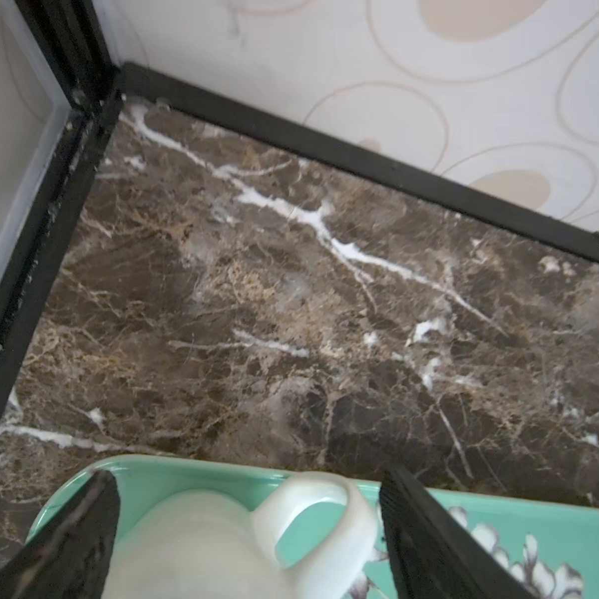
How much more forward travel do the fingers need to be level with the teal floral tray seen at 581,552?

5.1 cm

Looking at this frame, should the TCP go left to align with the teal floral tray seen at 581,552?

Nope

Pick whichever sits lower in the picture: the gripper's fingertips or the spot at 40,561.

The spot at 40,561

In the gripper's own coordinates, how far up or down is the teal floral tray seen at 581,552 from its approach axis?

12.7 cm down

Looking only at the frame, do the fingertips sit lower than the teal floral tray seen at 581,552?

Nope

